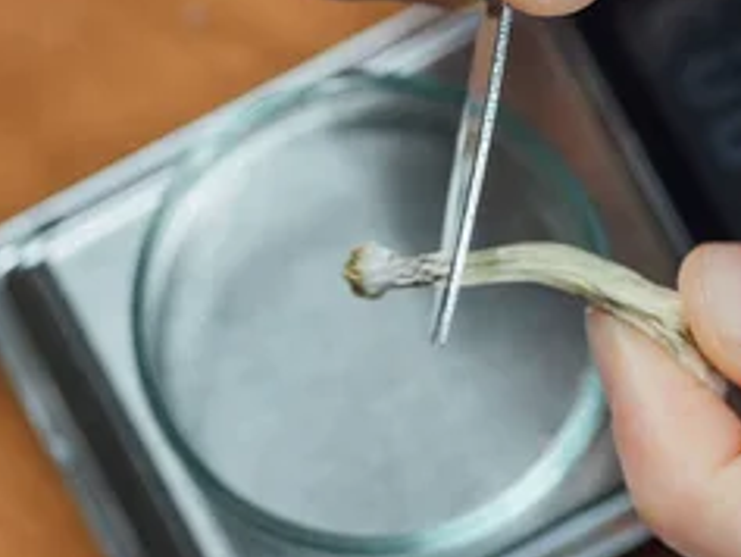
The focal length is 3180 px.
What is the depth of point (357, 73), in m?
0.388
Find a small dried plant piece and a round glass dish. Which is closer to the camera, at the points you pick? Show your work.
Small dried plant piece: pixel (548, 276), depth ≈ 34.5 cm
Round glass dish: pixel (348, 361), depth ≈ 38.5 cm
Depths: 34.5 < 38.5
Answer: small dried plant piece
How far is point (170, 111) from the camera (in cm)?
39.8
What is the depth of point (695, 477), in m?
0.332
